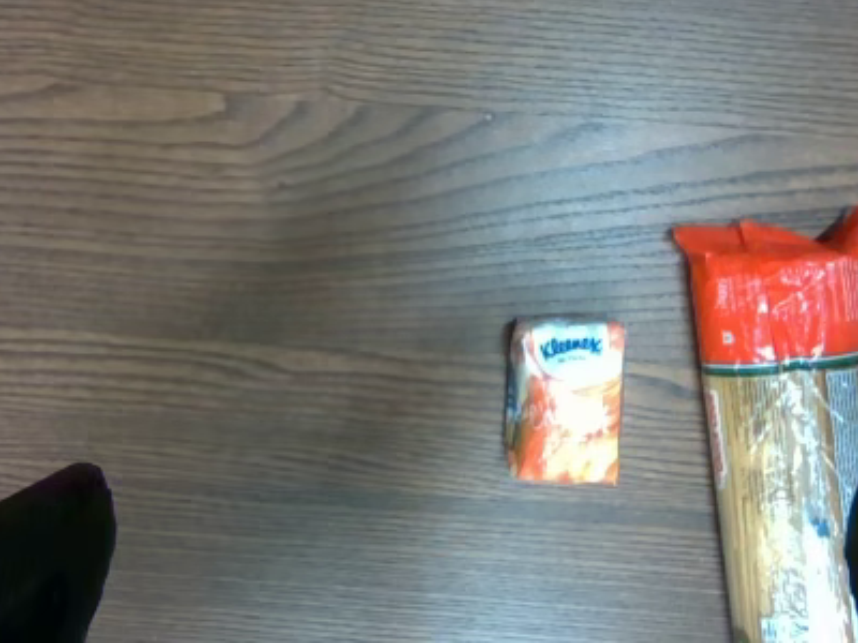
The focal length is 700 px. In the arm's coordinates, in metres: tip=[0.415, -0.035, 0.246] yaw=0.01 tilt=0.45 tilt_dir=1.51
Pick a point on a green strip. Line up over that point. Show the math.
Green strip: pixel (816, 363)
Spot straight below the gripper: (450, 326)
Offset right in the image ≈ 0.169 m
Offset up in the image ≈ -0.013 m
Image right, in the arm's axes = (cos(yaw), sin(yaw)) = (cos(0.01), sin(0.01)) = (1.000, 0.010)
Image up, in the arm's axes = (-sin(yaw), cos(yaw)) = (-0.010, 1.000)
Move = offset right · image right + offset up · image up = 0.169 · (1.000, 0.010) + (-0.013) · (-0.010, 1.000) = (0.169, -0.011) m
Goal = tip + move = (0.415, -0.035) + (0.169, -0.011) = (0.584, -0.046) m
Distance to move = √(0.169² + (-0.011)²) = 0.169 m
Lined up before moving (within 0.02 m)? 0.169 ≥ 0.02, so no
